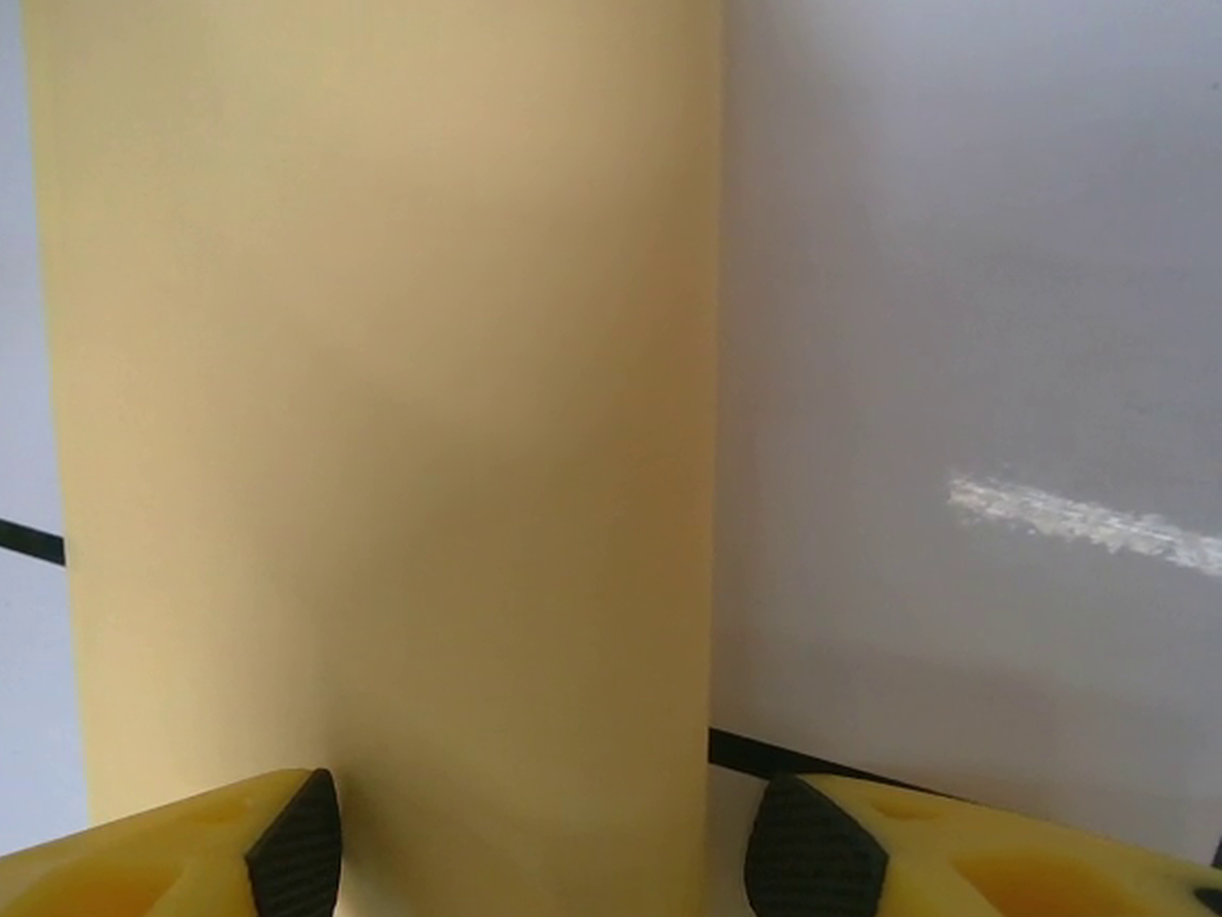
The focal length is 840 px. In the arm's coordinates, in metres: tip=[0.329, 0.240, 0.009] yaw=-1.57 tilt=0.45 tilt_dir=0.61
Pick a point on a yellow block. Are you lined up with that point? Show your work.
Yellow block: pixel (378, 236)
Where the gripper would land: (562, 809)
Error right in the picture ≈ -0.012 m
Error up in the picture ≈ 0.060 m
Picture right, in the arm's axes = (cos(yaw), sin(yaw)) = (cos(-1.57), sin(-1.57)) = (0.001, -1.000)
Picture up, in the arm's axes = (-sin(yaw), cos(yaw)) = (1.000, 0.001)
Move = error right · picture right + error up · picture up = -0.012 · (0.001, -1.000) + 0.060 · (1.000, 0.001) = (0.060, 0.012) m
Target = tip + move = (0.329, 0.240) + (0.060, 0.012) = (0.389, 0.252) m
Length of the move = √(0.060² + 0.012²) = 0.061 m
Lined up (within 0.02 m)? 0.061 ≥ 0.02, so no
